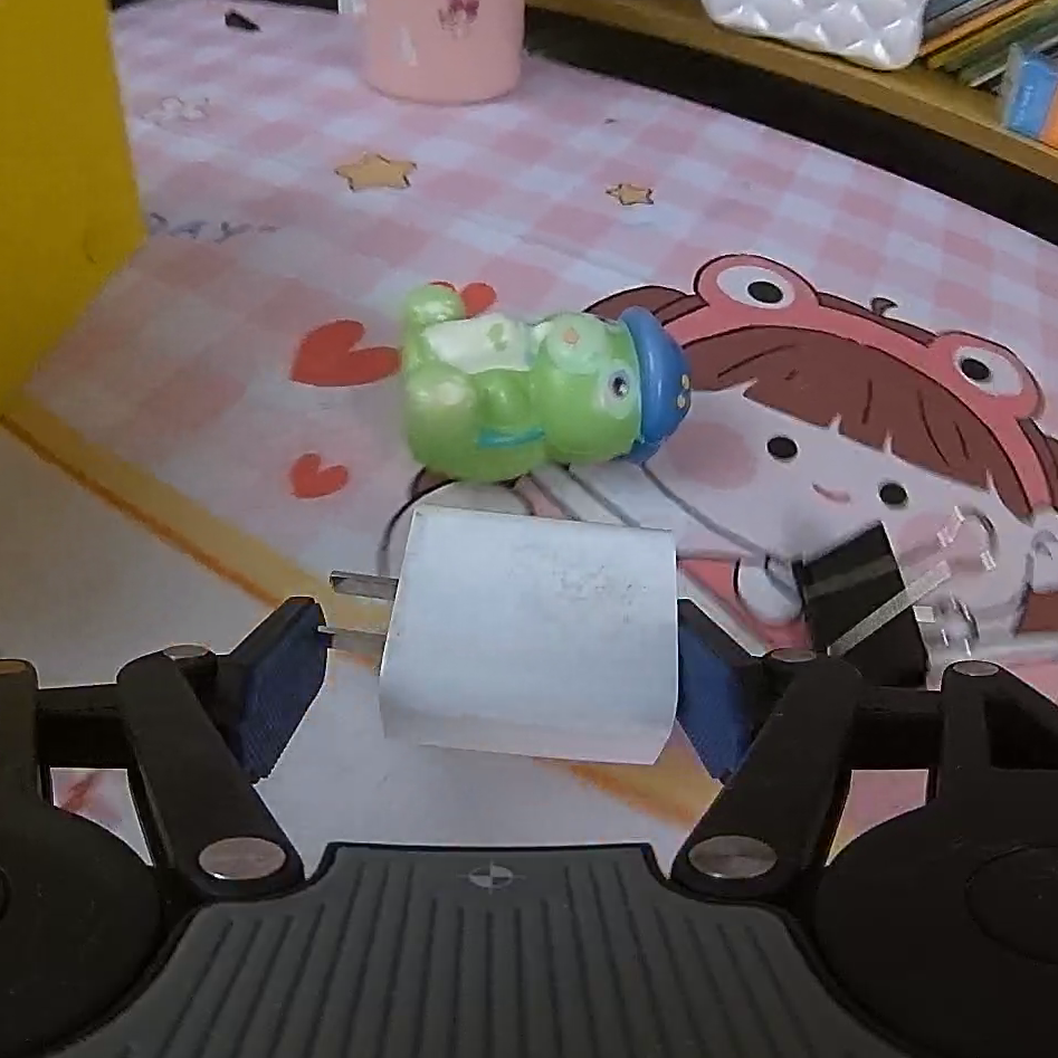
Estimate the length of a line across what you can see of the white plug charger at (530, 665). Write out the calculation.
True span ≈ 3.9 cm
Edge pixels: (520, 755), (548, 518)
Span in the image = √((548 - 520)² + (755 - 518)²) = 239 px
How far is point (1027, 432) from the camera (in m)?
0.249
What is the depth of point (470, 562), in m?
0.133
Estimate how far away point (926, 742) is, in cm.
7.8
